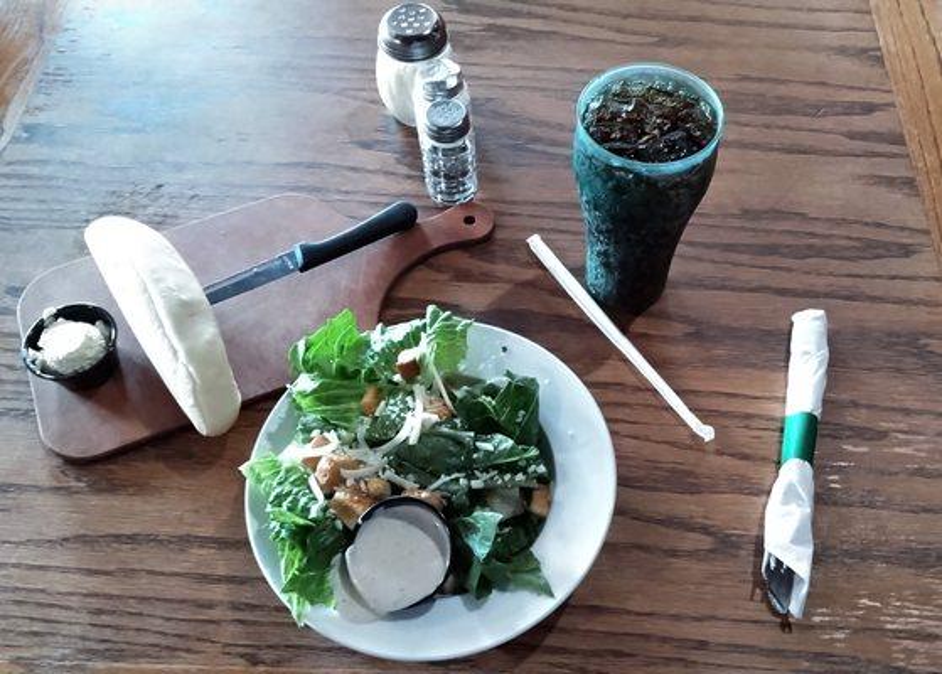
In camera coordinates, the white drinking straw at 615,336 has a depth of 98.8 centimetres.
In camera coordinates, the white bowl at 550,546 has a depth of 88.0 centimetres.
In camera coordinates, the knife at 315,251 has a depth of 101.7 centimetres.
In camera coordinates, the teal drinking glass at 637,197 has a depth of 90.1 centimetres.
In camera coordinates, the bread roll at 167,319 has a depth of 90.6 centimetres.
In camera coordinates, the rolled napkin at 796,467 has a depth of 91.3 centimetres.
